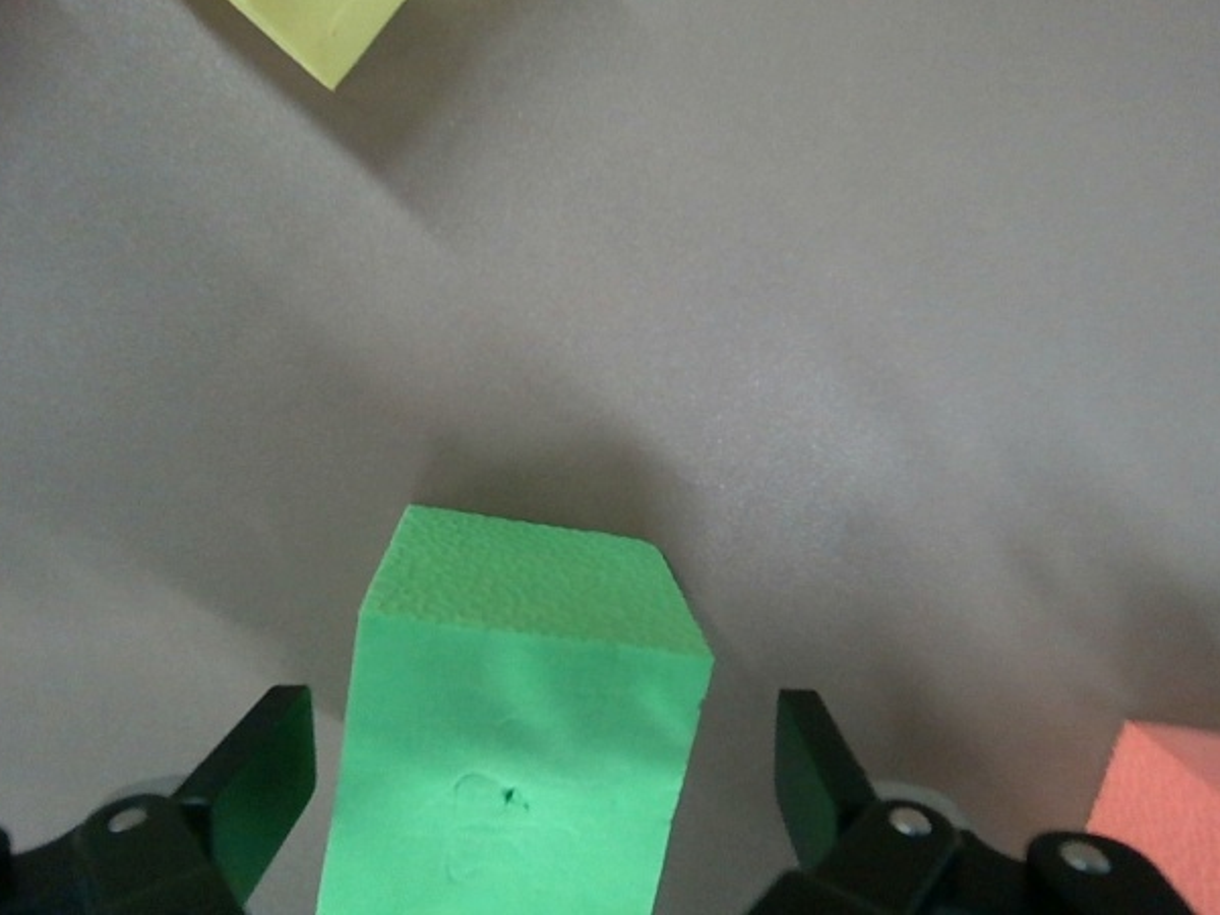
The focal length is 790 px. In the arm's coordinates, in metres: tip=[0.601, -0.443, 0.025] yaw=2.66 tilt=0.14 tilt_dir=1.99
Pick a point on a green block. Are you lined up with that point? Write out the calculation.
Green block: pixel (517, 743)
Where the gripper would land: (544, 733)
Offset right in the picture ≈ -0.006 m
Offset up in the picture ≈ 0.015 m
Picture right, in the arm's axes = (cos(yaw), sin(yaw)) = (cos(2.66), sin(2.66)) = (-0.886, 0.463)
Picture up, in the arm's axes = (-sin(yaw), cos(yaw)) = (-0.463, -0.886)
Move = offset right × picture right + offset up × picture up = -0.006 × (-0.886, 0.463) + 0.015 × (-0.463, -0.886) = (-0.002, -0.016) m
Goal = tip + move = (0.601, -0.443) + (-0.002, -0.016) = (0.599, -0.459) m
Length of the move = √((-0.002)² + (-0.016)²) = 0.016 m
Lined up (within 0.02 m)? 0.016 < 0.02, so yes
